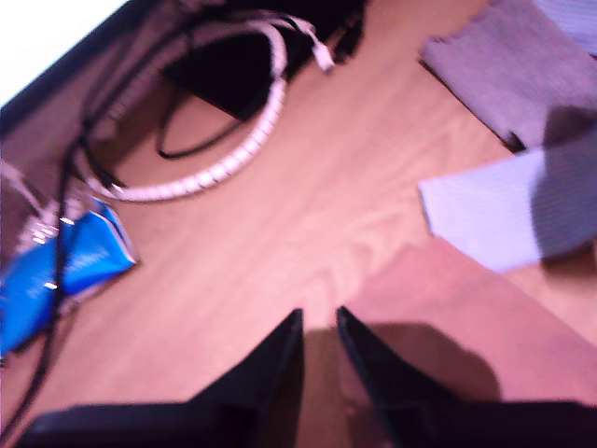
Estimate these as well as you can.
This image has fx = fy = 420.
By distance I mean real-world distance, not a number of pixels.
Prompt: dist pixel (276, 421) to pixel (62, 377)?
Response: 28.2 cm

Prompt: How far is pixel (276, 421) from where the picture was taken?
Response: 9.0 cm

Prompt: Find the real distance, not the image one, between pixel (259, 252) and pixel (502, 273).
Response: 15.8 cm

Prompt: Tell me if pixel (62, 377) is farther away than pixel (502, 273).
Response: yes

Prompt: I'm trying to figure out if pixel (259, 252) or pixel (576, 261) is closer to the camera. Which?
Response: pixel (576, 261)

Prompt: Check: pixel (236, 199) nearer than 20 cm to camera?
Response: no

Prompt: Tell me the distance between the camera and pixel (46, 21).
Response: 27.6 cm

